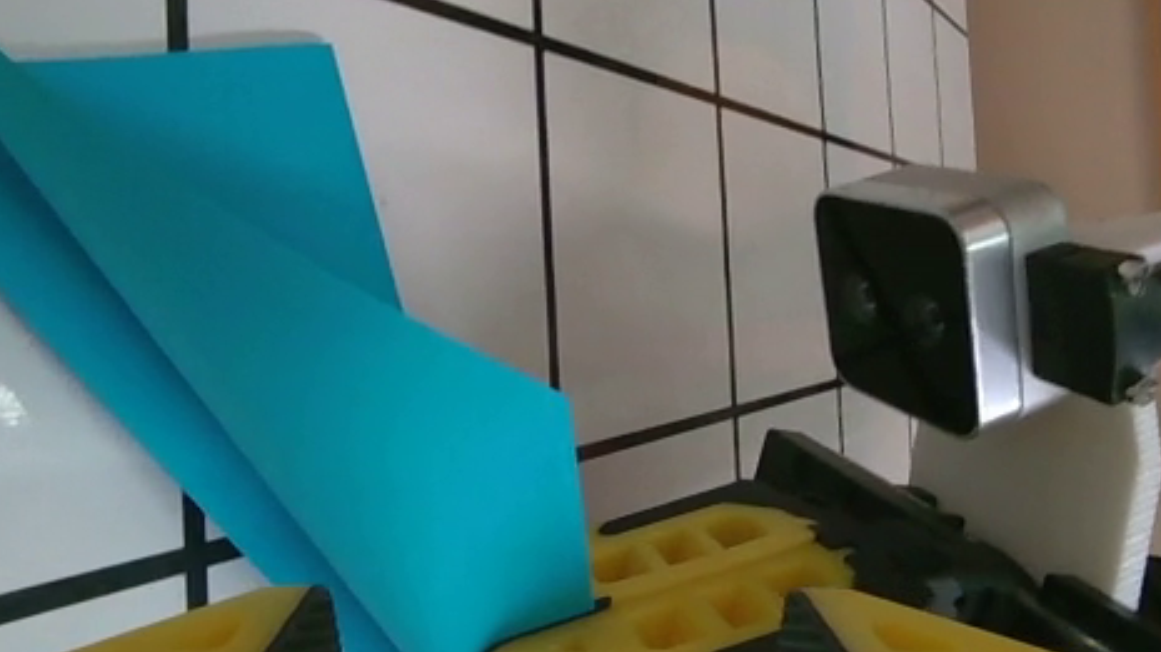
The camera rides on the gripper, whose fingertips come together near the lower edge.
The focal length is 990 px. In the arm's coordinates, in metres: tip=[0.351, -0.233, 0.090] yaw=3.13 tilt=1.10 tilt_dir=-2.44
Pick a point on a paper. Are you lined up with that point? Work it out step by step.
Paper: at (298, 368)
Where the gripper would land if it went straight down: (84, 567)
Offset right in the picture ≈ 0.011 m
Offset up in the picture ≈ 0.027 m
Picture right, in the arm's axes = (cos(yaw), sin(yaw)) = (cos(3.13), sin(3.13)) = (-1.000, 0.012)
Picture up, in the arm's axes = (-sin(yaw), cos(yaw)) = (-0.012, -1.000)
Move = offset right × picture right + offset up × picture up = 0.011 × (-1.000, 0.012) + 0.027 × (-0.012, -1.000) = (-0.011, -0.027) m
Target = tip + move = (0.351, -0.233) + (-0.011, -0.027) = (0.340, -0.260) m
Length of the move = √((-0.011)² + (-0.027)²) = 0.029 m
Lined up (within 0.02 m)? 0.029 ≥ 0.02, so no
